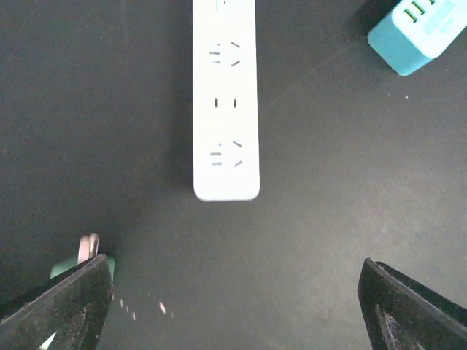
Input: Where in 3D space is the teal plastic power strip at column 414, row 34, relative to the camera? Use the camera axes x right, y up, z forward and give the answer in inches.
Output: [5.3, 4.2, 8.3]
